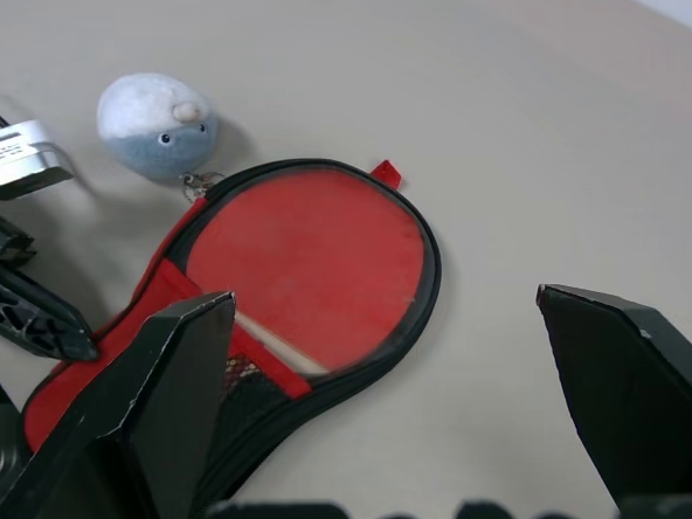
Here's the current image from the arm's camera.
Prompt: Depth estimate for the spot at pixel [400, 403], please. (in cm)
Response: roughly 27.8cm

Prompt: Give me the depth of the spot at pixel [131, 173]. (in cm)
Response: roughly 34.0cm

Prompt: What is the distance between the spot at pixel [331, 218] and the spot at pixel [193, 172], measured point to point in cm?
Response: roughly 11.2cm

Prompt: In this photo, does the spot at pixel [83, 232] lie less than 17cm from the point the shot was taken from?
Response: no

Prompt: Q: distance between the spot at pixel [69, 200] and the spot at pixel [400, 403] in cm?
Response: roughly 26.9cm

